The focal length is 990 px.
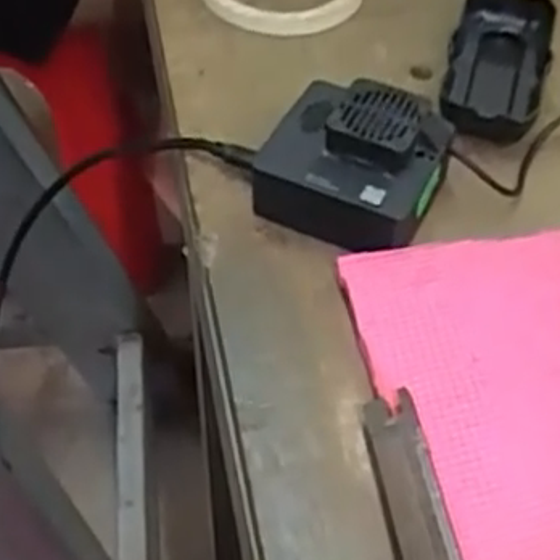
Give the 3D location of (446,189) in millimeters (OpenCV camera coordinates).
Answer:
(81, -44, 479)

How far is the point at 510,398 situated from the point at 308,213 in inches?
4.92

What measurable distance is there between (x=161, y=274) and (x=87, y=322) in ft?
1.031

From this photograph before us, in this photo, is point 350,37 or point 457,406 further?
point 350,37

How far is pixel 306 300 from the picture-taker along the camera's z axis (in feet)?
1.459

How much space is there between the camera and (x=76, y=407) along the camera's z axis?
118.7 cm

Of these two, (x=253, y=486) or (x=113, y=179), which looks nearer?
(x=253, y=486)

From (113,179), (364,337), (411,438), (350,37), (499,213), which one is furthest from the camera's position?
(113,179)

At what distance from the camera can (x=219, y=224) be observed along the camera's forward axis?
47.7 centimetres

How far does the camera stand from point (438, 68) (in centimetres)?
54.0

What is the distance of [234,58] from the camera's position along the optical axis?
21.76 inches

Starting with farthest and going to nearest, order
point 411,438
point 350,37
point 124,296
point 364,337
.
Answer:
point 124,296, point 350,37, point 364,337, point 411,438

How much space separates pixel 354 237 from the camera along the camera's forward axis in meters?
0.451

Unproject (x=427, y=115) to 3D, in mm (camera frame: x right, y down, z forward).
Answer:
(69, -77, 459)

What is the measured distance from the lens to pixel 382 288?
438 mm

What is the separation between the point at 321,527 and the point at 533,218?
0.196 m

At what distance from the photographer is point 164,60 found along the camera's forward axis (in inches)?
21.40

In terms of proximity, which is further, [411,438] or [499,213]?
[499,213]

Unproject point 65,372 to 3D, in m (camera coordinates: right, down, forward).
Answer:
(-0.255, 0.111, 1.203)

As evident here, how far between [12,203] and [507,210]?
0.517 meters

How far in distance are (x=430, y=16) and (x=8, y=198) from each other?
0.453m

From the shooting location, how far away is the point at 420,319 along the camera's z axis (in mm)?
427

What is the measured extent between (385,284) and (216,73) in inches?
7.13
